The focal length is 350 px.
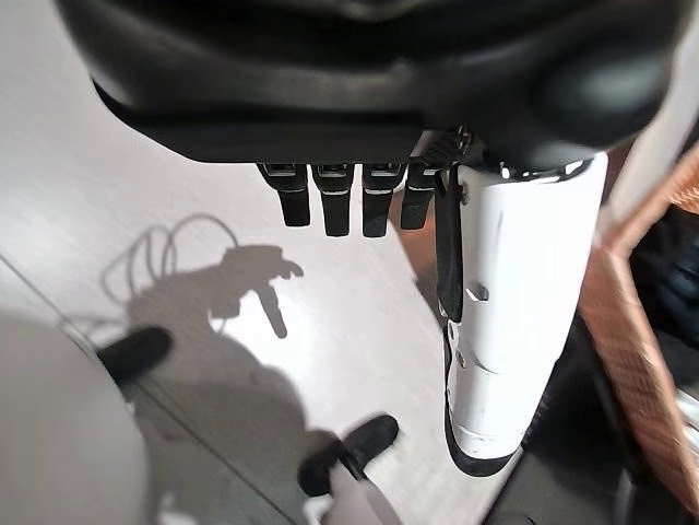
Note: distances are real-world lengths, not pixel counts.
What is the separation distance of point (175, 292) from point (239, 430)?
23.2 cm

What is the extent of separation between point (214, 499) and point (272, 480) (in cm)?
8.4

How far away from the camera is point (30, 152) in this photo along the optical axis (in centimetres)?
51.3

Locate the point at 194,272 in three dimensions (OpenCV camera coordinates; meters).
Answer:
(-0.256, 0.023, 0.555)

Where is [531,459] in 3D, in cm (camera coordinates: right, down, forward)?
(31.1, 36.3, 63.6)

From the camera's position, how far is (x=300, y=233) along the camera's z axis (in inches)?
24.20

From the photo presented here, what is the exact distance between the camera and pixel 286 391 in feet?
1.87

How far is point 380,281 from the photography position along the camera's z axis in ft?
2.12

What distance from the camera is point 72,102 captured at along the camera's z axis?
53.9 cm

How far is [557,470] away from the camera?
0.60 m

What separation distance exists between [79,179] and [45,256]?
0.12 m

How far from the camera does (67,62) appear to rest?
1.791 feet

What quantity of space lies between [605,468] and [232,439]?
1.927 ft

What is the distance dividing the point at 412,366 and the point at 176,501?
410 millimetres

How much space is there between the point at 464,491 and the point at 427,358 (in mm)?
243

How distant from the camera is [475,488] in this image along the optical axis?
0.64 metres

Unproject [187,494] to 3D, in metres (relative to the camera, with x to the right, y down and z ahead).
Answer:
(-0.247, 0.342, 0.511)

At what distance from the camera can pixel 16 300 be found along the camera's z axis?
486 mm
